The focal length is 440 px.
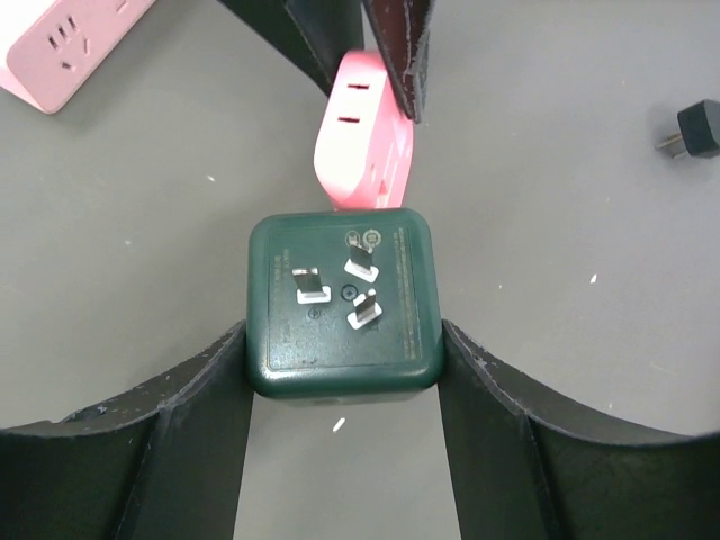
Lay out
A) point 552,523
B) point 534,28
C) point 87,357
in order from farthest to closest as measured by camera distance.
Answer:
1. point 534,28
2. point 87,357
3. point 552,523

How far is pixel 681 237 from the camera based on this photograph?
0.310 m

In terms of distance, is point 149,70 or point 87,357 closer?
point 87,357

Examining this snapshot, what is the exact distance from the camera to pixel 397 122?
6.06 inches

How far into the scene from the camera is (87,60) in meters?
0.214

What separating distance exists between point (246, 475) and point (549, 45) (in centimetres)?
33.7

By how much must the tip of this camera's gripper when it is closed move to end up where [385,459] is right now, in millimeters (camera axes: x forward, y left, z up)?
(75, -17, -75)

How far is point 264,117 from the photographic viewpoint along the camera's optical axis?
0.244 meters

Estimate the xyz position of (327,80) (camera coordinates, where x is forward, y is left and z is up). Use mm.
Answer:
(146, 11, 64)

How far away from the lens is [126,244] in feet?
0.696

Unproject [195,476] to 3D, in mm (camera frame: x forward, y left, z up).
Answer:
(87, 33, -40)

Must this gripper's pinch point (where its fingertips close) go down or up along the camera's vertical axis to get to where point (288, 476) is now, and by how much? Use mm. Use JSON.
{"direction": "down", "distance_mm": 77}

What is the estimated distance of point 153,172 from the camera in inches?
8.75

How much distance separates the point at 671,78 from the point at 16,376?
464mm

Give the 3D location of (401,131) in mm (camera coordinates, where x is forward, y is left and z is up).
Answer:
(158, -15, 51)

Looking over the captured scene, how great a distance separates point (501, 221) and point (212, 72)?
0.618 feet

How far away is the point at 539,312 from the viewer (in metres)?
0.266

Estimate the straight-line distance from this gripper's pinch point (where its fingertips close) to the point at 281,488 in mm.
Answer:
107

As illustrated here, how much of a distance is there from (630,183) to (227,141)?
0.271m

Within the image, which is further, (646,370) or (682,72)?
(682,72)

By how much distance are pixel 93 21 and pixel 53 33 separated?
0.078 ft

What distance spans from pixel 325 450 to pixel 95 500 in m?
0.172

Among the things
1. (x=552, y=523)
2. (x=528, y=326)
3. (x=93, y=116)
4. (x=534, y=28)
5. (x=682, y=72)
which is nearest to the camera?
(x=552, y=523)

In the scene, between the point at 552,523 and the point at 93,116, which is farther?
the point at 93,116

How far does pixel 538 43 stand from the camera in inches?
12.18

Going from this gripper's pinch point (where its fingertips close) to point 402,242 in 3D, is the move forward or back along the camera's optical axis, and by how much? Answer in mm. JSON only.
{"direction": "back", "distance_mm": 20}

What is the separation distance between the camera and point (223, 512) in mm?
105
